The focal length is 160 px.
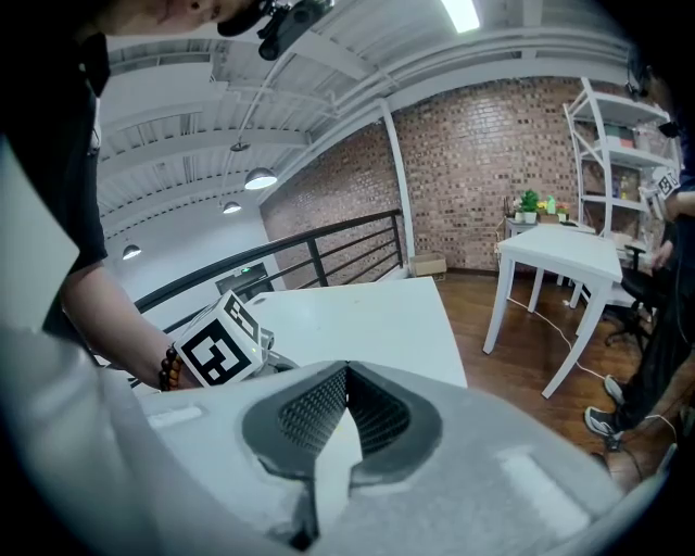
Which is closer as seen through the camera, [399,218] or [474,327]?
[474,327]

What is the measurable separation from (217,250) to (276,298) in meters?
5.597

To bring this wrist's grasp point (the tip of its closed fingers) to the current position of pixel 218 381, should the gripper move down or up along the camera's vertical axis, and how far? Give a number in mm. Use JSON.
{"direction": "down", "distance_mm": 41}

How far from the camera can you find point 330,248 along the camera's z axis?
3.710m

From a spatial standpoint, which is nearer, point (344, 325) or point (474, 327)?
point (344, 325)

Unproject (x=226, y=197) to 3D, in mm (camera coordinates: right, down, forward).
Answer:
(-4081, -2808, 4394)

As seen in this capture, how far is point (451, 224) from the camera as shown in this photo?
1897mm

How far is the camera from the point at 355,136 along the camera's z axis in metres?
2.159

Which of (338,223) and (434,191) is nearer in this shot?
(338,223)

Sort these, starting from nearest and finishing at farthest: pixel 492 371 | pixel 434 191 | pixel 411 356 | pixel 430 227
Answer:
1. pixel 411 356
2. pixel 492 371
3. pixel 434 191
4. pixel 430 227

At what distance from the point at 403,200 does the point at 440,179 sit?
1.817 feet

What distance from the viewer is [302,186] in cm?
346.5

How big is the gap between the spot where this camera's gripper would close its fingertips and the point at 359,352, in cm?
21.8

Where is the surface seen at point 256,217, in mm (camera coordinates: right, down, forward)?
(-3368, -2326, 5349)

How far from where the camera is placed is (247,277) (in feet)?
18.611

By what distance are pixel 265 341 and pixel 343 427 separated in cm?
15.5

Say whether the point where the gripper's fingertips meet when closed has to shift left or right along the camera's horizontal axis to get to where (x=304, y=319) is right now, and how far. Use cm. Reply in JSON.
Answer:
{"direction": "left", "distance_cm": 12.3}

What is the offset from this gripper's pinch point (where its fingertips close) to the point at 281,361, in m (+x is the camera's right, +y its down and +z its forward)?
(-0.091, 0.063, 0.110)

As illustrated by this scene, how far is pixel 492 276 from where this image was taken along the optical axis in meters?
1.749

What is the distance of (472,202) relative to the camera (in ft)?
5.254

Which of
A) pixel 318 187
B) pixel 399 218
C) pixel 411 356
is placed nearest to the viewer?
pixel 411 356

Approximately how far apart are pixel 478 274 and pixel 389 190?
1.741 metres

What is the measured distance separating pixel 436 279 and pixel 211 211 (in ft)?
20.826

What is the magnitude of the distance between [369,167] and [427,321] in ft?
8.898

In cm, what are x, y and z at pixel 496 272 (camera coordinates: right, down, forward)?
(189.0, -11.9, 169.3)

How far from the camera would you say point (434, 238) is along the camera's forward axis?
2124 millimetres

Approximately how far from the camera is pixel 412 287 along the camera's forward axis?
1.632ft
